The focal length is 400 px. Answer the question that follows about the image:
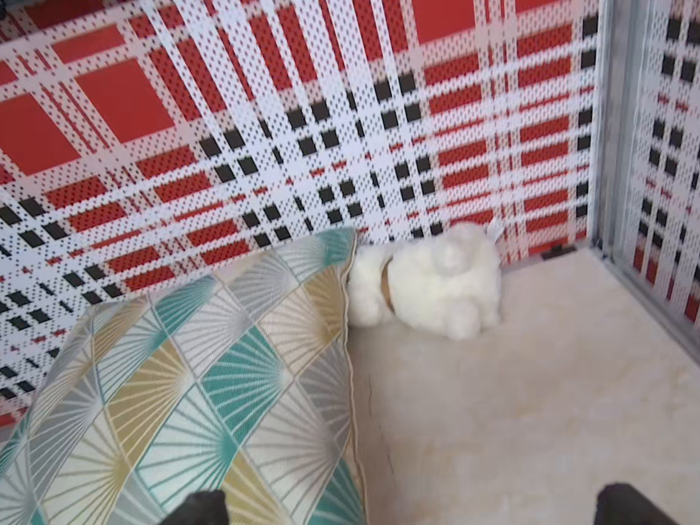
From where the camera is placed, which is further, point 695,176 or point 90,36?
point 90,36

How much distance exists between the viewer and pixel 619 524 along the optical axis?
78 mm

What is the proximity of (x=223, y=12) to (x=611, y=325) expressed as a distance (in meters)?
0.547

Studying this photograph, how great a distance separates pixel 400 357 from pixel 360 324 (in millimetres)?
71

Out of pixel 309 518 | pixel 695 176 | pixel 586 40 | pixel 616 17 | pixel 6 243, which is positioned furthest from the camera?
pixel 6 243

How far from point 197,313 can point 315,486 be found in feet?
0.721

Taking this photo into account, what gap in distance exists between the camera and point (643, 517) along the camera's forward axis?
0.232ft

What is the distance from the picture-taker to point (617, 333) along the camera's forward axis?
0.438 metres

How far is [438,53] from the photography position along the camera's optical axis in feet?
1.564

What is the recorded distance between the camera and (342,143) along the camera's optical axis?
52.9 cm

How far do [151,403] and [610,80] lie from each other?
1.969 feet

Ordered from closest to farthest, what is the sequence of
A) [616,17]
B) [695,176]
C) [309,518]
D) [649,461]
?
1. [309,518]
2. [649,461]
3. [695,176]
4. [616,17]

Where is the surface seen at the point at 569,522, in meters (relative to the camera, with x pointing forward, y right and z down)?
(0.315, 0.194, 0.215)

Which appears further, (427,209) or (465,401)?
(427,209)

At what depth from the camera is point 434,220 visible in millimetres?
592

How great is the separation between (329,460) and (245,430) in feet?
0.229

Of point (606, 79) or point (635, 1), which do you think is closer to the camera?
point (635, 1)

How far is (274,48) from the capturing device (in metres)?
0.471

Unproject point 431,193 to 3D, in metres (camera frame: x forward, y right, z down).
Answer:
(0.569, 0.121, -0.091)

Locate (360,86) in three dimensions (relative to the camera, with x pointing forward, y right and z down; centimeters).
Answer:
(49.5, 1.7, -19.4)

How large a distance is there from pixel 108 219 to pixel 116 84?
0.534ft

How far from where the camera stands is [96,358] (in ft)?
1.459

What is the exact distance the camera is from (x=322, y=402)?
35.5 cm
